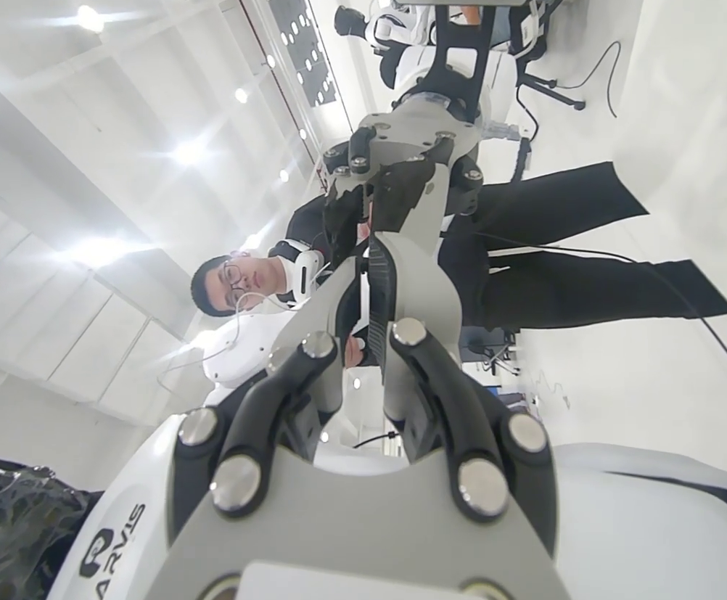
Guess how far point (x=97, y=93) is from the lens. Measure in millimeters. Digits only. 3413
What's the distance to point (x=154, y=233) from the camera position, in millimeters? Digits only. 4044
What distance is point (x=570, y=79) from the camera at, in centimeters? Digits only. 194.5
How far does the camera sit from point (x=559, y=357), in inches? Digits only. 113.3
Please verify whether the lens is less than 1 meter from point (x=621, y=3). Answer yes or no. no
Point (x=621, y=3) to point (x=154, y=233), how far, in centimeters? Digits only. 478.7
